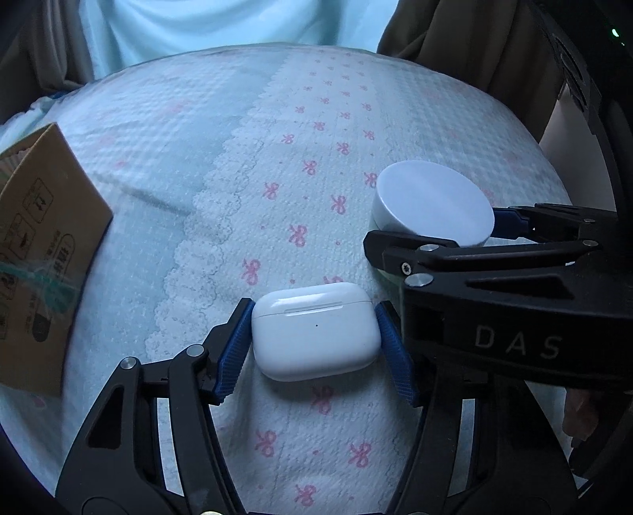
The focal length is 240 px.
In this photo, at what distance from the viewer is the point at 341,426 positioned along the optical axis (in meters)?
0.096

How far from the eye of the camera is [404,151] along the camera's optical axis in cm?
20.3

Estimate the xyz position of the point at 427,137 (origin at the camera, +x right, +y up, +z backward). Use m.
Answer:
(0.117, 0.111, -0.222)

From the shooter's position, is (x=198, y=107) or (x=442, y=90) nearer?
(x=198, y=107)

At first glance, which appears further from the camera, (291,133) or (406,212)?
(291,133)

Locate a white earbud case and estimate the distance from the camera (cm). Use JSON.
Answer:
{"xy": [314, 334], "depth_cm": 9.6}

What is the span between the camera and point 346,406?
0.102m

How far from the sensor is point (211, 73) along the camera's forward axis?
0.294 m

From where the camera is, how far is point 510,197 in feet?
0.610

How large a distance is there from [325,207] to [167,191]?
0.124 m

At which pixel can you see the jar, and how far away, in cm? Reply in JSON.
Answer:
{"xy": [433, 208], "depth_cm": 10.9}

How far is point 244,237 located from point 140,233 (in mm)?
84

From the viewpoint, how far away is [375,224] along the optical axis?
0.120 metres

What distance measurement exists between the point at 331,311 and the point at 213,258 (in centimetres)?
8.1

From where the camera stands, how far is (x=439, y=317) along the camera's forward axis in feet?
0.168

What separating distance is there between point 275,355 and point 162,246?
0.109 meters

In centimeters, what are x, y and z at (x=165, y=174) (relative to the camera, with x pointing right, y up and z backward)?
(-12.8, 5.7, -17.1)

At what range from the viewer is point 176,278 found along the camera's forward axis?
131 mm

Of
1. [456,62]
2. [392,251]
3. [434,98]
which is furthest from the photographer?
[456,62]
